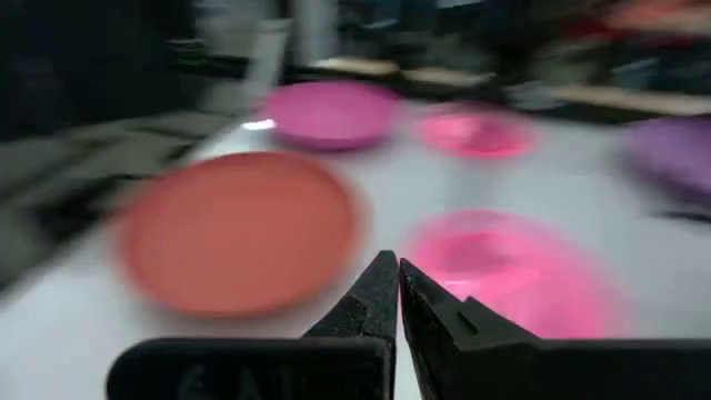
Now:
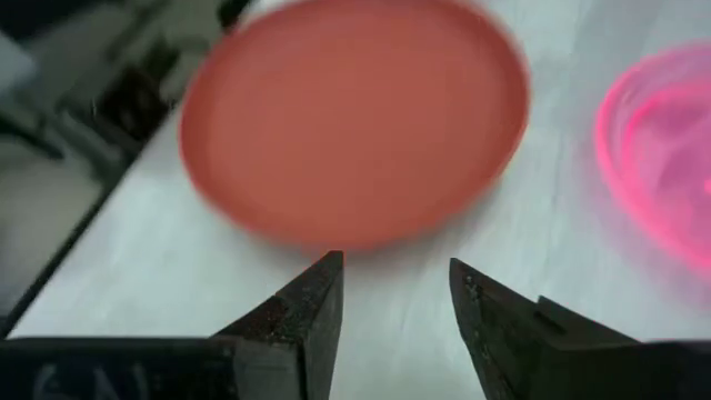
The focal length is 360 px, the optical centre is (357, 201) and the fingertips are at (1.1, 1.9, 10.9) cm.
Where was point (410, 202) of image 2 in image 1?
[285, 283]
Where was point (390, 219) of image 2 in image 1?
[268, 293]
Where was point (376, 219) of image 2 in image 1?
[257, 295]
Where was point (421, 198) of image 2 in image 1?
[293, 280]
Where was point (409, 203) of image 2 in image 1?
[284, 284]
